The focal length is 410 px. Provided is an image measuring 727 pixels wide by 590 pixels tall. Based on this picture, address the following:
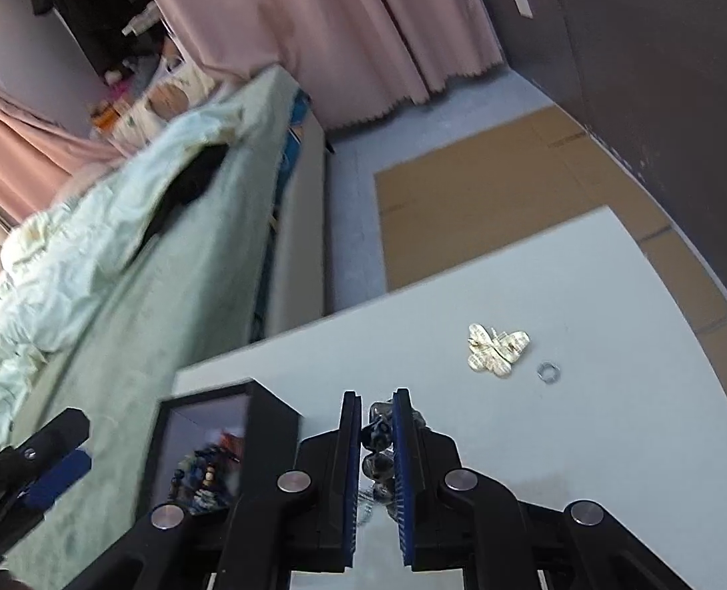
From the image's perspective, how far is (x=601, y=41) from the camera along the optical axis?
2.161ft

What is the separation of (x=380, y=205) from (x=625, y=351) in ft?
3.577

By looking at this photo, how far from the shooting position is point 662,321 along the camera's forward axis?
203 millimetres

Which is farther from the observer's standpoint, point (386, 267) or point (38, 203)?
point (38, 203)

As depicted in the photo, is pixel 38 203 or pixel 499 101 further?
pixel 38 203

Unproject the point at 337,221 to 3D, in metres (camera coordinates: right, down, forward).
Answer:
(-0.085, -0.235, 1.303)

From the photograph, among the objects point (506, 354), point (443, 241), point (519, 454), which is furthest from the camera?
point (443, 241)

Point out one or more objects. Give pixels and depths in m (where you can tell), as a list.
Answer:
- small silver ring [547,373]
- pale gold butterfly-shaped ornament [497,351]: 0.252 m

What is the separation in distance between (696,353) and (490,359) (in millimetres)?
134

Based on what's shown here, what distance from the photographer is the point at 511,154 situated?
110.7 centimetres

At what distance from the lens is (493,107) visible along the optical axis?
4.332 ft

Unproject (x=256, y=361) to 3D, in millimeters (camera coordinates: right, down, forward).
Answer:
(-98, 60, 362)

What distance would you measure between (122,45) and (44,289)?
1687 millimetres

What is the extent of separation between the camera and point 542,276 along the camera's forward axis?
0.272 m

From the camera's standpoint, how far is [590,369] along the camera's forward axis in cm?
21.5

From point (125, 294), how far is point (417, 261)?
0.676 m

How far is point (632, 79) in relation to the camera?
626 mm

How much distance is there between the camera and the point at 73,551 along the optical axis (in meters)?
0.310
